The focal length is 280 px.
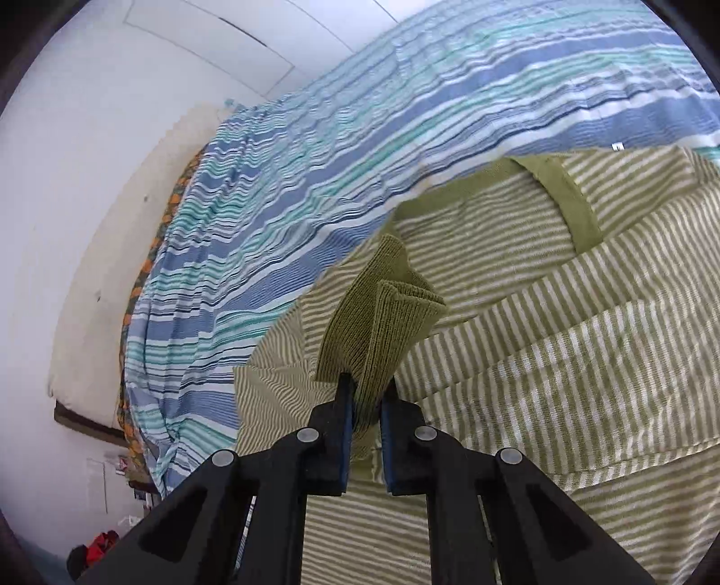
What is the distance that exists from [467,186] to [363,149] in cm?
21.8

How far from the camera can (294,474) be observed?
6.2cm

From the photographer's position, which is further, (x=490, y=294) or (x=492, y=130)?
(x=492, y=130)

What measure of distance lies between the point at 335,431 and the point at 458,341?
11.0cm

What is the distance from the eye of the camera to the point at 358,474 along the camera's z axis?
0.17m

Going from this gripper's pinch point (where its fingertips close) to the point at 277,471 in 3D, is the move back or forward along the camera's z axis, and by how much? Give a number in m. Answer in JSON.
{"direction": "back", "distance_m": 0.067}

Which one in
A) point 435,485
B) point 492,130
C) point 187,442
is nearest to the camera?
point 435,485

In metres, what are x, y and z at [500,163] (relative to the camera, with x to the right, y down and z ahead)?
(0.113, -0.120, 0.186)

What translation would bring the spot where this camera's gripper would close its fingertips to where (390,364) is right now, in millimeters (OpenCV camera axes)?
(9, -15, -24)

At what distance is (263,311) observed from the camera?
1.209 ft

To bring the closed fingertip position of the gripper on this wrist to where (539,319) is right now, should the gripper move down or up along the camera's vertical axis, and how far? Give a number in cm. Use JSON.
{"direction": "up", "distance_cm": 3.1}

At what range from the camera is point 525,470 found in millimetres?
58

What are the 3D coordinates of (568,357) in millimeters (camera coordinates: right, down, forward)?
(109, 25, 117)

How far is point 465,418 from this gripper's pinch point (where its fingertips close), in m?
0.07

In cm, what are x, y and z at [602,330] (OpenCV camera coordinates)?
(12.7, 1.1, 10.7)

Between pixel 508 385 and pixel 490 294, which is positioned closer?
pixel 508 385

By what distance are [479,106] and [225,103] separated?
2040mm

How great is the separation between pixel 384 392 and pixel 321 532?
161mm

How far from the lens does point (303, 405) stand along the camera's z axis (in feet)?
0.81

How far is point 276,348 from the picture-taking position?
12.39 inches

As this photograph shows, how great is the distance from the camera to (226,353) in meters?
0.41

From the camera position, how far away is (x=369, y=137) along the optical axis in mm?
364

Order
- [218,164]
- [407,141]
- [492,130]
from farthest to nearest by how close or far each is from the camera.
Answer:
[218,164]
[407,141]
[492,130]

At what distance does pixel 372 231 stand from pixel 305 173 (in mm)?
303

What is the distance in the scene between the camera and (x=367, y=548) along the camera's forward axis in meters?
0.14

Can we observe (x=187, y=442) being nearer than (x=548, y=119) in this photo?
No

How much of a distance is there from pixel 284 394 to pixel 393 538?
7.18 inches
